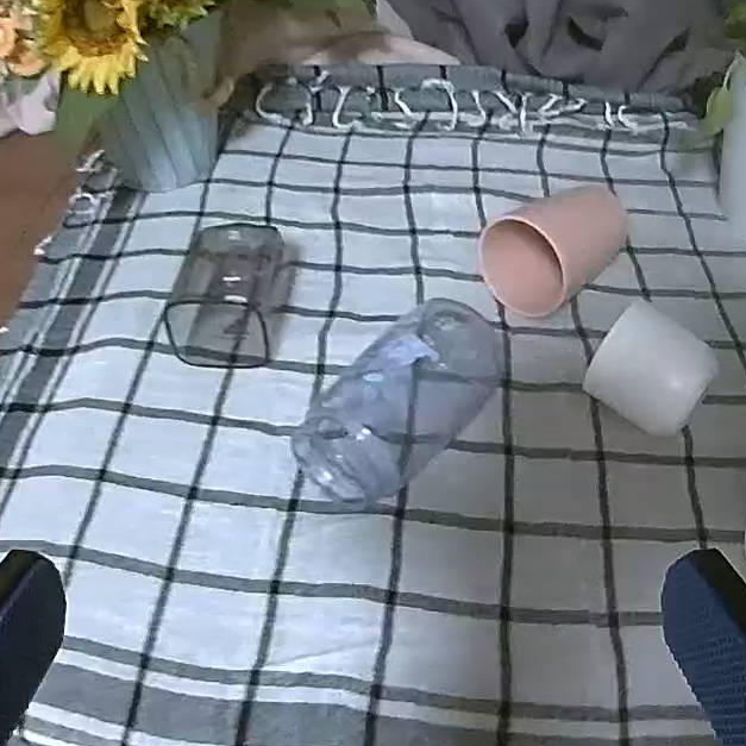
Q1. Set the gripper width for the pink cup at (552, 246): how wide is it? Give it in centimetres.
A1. About 6.6 centimetres.

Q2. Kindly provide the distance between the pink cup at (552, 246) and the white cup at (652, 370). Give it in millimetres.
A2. About 141 millimetres.

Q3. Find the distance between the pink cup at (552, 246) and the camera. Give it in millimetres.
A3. About 503 millimetres.

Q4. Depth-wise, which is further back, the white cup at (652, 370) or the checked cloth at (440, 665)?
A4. The white cup.

